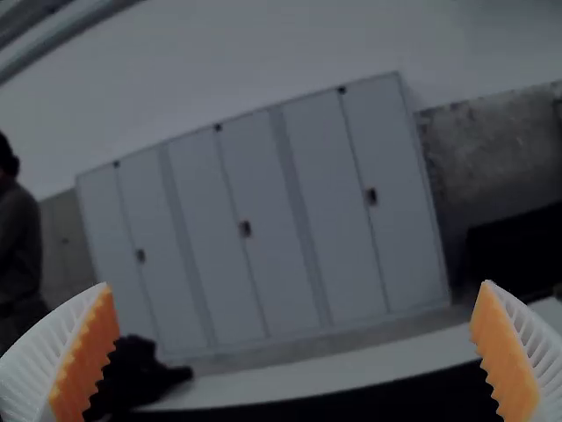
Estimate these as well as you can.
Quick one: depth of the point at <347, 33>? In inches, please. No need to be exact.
Around 149 in
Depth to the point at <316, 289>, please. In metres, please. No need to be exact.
Around 3.70 m
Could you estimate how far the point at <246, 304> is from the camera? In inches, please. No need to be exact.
Around 151 in
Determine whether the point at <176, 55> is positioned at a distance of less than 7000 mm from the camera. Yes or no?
Yes
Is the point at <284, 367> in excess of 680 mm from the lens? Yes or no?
Yes
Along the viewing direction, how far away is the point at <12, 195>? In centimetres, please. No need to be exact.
Around 141 cm
